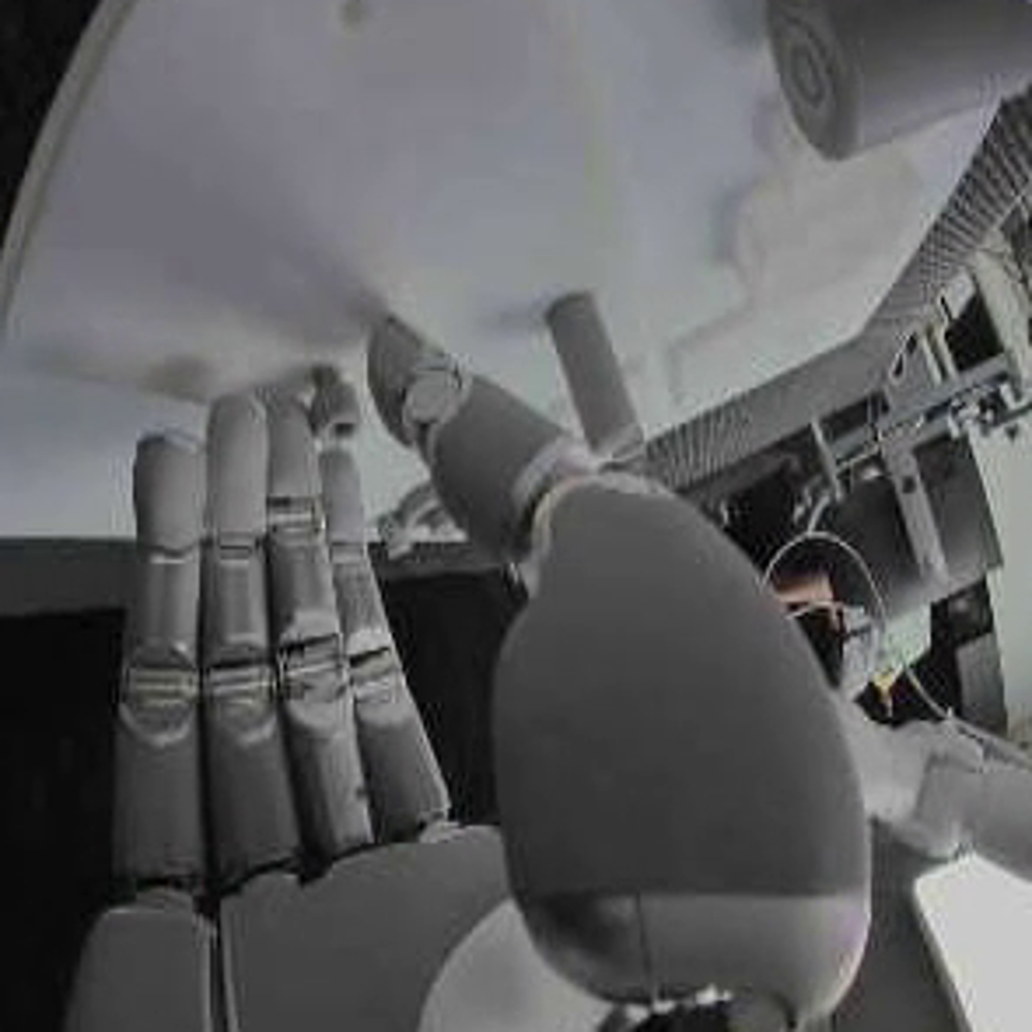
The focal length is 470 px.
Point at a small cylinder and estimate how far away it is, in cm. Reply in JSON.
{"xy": [582, 369], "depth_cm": 12.4}
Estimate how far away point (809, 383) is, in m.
0.379
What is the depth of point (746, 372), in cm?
28.0
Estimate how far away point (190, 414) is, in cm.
11.9
